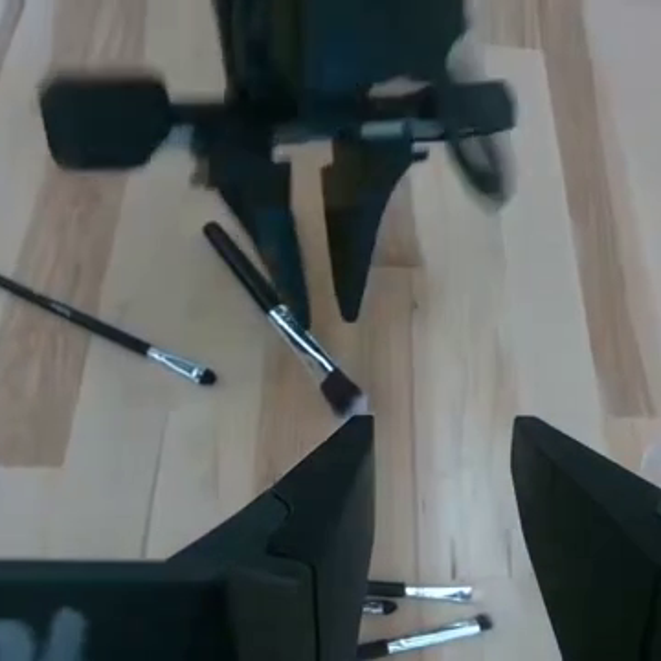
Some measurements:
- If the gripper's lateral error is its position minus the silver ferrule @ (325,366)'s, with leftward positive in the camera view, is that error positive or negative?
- negative
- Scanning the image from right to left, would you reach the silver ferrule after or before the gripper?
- after
